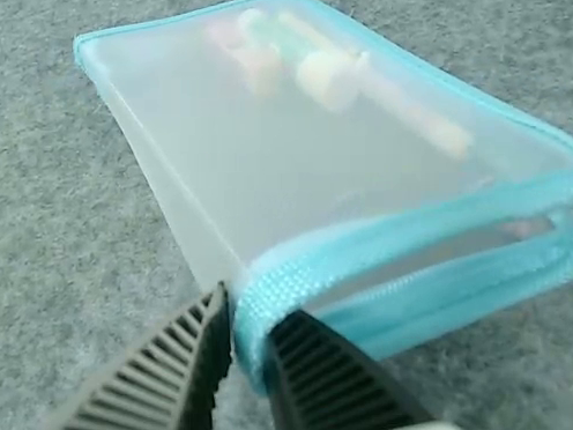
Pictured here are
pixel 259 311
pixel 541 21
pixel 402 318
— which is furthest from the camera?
pixel 541 21

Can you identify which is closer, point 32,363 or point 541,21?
point 32,363

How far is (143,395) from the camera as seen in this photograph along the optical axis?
0.09 metres

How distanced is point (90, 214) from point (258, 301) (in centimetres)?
13.9

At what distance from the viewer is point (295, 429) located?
0.286 feet

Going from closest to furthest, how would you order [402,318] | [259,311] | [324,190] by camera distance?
1. [259,311]
2. [402,318]
3. [324,190]

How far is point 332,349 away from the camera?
104 millimetres

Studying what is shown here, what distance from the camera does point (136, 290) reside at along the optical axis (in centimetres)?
20.5

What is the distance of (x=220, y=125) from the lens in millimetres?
212

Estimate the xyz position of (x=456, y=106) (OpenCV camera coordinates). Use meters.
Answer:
(0.068, -0.043, 0.207)

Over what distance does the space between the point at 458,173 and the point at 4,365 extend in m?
0.18

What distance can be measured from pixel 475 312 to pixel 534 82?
0.431 ft

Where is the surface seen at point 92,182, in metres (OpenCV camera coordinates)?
(-0.088, -0.015, 0.237)

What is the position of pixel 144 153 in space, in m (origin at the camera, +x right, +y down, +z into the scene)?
(-0.059, -0.026, 0.219)

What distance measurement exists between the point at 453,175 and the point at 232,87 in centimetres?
10.3

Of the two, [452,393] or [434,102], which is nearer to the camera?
[452,393]

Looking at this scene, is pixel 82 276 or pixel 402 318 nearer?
pixel 402 318

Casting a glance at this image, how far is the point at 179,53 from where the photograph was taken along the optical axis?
249 mm

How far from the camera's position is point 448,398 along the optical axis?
164 millimetres

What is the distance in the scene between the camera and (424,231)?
0.13 meters

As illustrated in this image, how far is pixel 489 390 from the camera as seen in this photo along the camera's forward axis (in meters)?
0.16

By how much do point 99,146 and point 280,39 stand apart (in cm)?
10.0

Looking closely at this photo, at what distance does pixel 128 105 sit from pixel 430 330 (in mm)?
154
